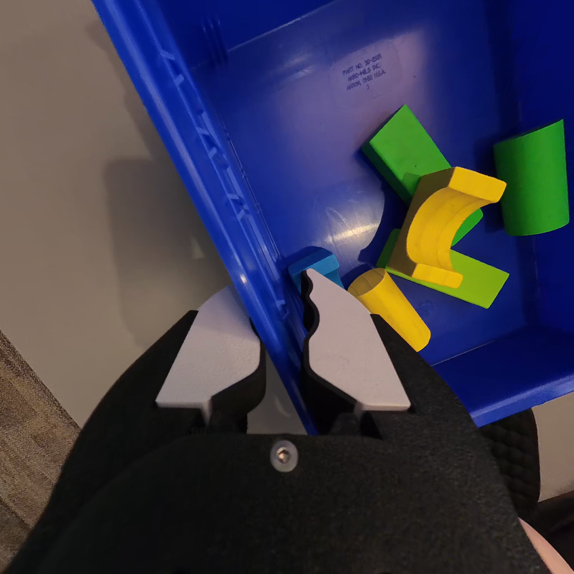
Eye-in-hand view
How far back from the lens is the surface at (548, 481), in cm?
26.5 centimetres
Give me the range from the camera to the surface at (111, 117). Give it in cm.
14.5 centimetres
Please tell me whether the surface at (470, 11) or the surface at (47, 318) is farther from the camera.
the surface at (47, 318)
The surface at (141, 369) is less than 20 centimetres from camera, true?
yes
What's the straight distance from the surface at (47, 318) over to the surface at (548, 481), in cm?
50.7 centimetres
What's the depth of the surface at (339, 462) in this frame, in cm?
4.9 centimetres
